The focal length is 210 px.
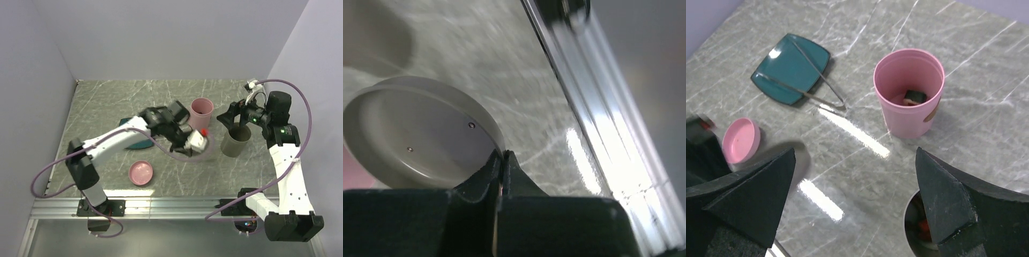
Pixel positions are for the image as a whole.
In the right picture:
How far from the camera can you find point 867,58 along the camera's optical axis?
0.532 m

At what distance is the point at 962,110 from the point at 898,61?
18.8 centimetres

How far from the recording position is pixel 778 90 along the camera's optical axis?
0.539 m

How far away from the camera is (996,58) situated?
46.0 cm

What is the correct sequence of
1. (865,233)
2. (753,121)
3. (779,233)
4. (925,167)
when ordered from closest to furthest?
(925,167) < (865,233) < (779,233) < (753,121)

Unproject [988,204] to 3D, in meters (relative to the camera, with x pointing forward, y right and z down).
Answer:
(0.062, 0.038, 0.023)

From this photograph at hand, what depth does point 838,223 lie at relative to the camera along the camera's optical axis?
1.376 feet

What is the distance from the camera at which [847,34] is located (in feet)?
1.880

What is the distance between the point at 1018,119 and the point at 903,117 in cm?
25.3

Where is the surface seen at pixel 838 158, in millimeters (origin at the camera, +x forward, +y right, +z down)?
(463, -50, 69)

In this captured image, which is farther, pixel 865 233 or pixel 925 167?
pixel 865 233

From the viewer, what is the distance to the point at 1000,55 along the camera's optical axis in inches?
18.13

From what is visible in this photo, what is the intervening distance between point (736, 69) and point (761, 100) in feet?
0.505

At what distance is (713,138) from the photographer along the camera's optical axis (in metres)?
0.239

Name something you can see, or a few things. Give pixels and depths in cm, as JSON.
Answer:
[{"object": "teal plate", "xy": [785, 64], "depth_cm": 56.7}]

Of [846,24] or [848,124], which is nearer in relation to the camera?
[848,124]

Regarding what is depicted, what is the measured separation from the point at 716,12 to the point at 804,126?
55.1 cm

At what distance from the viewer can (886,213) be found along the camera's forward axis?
406 mm
